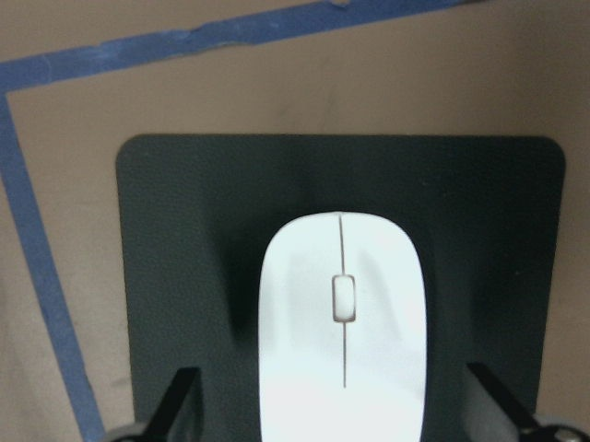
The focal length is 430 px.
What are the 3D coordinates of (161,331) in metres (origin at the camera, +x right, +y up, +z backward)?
(-0.054, -0.044, -0.167)

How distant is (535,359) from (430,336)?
0.151 ft

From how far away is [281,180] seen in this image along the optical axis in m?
0.157

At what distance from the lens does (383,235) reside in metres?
0.151

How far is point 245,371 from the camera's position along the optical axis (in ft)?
0.561

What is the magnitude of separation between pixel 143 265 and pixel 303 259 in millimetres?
62

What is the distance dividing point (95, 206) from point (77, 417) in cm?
8.8

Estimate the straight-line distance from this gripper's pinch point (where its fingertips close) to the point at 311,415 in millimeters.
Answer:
16

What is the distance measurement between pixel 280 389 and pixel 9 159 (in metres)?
0.129

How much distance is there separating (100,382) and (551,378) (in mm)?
186

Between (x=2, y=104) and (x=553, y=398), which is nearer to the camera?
(x=2, y=104)

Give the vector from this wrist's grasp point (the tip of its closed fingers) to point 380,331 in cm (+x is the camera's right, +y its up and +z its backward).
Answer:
(1.8, 1.9, 0.4)

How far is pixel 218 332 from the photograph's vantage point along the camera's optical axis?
0.549ft

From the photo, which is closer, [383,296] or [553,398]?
[383,296]

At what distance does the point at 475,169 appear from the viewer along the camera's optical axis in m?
0.159

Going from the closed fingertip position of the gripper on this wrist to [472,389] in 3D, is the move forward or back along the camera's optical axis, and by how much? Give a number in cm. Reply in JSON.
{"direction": "back", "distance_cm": 2.3}

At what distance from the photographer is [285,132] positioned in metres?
0.154

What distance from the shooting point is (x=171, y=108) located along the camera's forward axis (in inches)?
5.96

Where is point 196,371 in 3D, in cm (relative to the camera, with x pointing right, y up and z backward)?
(-3.4, -5.1, -14.1)

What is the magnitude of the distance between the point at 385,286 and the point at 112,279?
0.338 feet

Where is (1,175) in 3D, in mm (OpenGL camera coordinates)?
(-108, 15, -153)

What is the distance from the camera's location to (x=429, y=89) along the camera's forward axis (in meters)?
0.154

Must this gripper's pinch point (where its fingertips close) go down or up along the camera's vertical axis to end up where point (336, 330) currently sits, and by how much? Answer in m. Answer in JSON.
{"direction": "up", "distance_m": 0.019}

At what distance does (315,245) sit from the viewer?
0.492 feet
